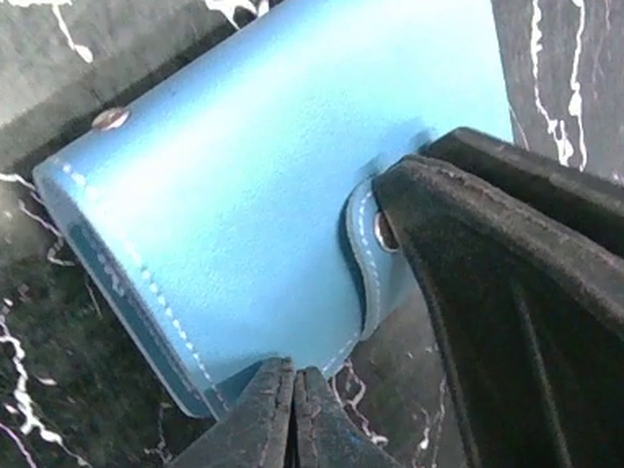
What's the range from the camera to the flat blue case at pixel [261, 219]? Tell me briefly.
Looking through the camera, the flat blue case at pixel [261, 219] is about 13.6 centimetres away.
What's the range from the camera to point [386, 26]? Tell me briefly.
Looking through the camera, point [386, 26] is about 14.7 centimetres away.
What's the range from the camera to point [173, 75]? Tell me briefly.
Looking through the camera, point [173, 75] is about 13.2 centimetres away.
